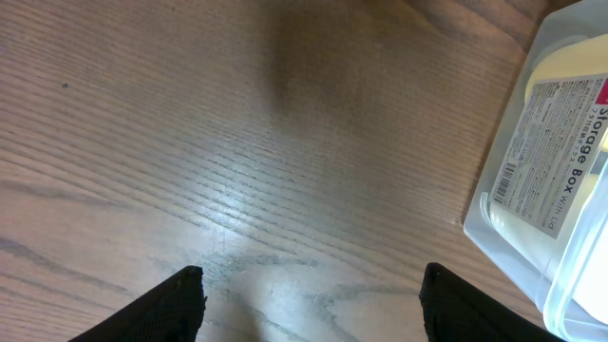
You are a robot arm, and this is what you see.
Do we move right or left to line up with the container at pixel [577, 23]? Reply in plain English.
To bring the tool in line with the container at pixel [577, 23], nudge it right.
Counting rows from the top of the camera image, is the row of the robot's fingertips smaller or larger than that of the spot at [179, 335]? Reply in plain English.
The row number is smaller for the robot's fingertips.
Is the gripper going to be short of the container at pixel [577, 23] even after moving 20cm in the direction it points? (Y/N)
N
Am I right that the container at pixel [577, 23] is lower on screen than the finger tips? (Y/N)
N.
